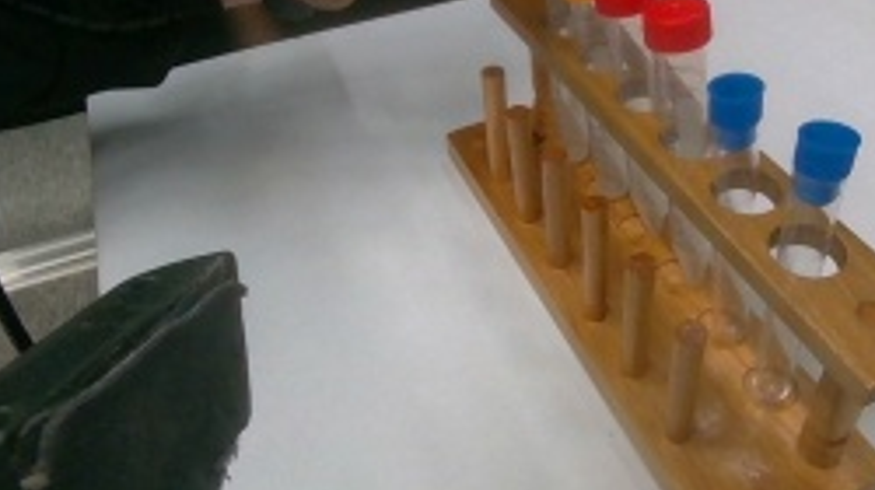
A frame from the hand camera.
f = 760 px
how long is the blue cap located at (827, 145)
I need it in inches. Roughly is fine. Just the number. Answer: 1
between the wooden rack and the blue cap located at (827, 145) which is further from camera Answer: wooden rack
